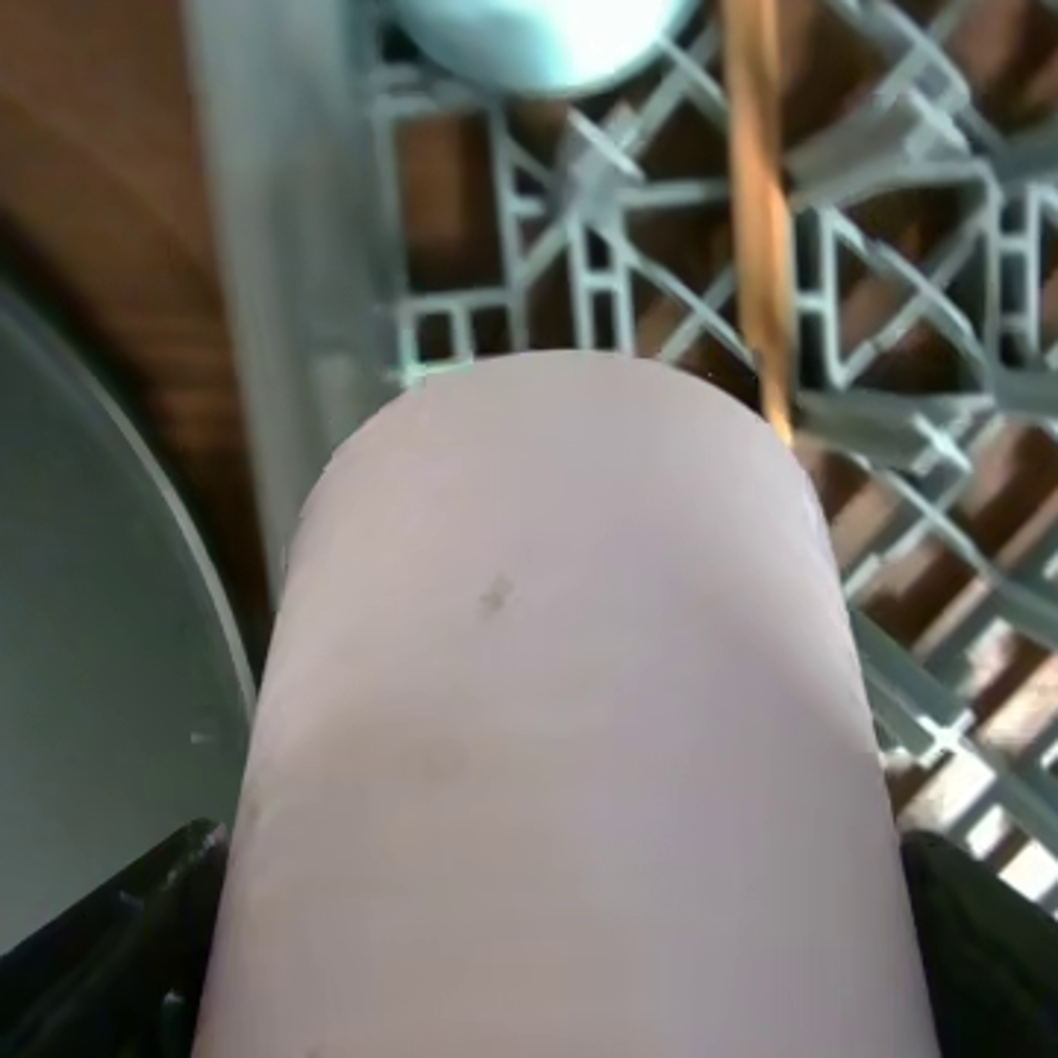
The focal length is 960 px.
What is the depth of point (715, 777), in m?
0.071
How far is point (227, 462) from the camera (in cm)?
25.0
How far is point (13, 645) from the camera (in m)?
0.256
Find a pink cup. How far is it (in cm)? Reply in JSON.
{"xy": [553, 739], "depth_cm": 7.0}
